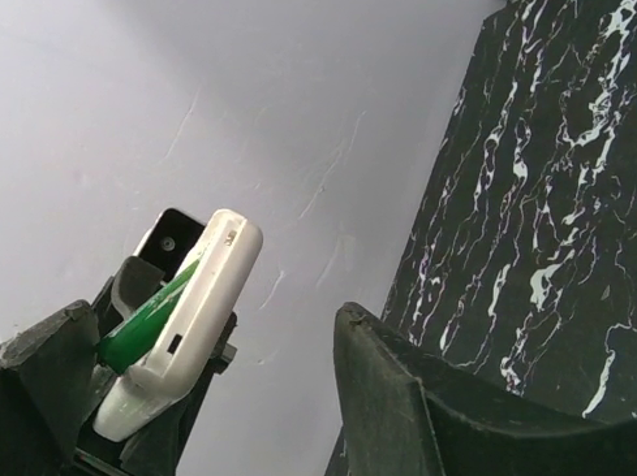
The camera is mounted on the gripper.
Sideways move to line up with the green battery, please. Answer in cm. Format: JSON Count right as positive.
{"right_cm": -2.0}
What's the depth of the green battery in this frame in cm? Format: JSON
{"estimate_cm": 14.0}
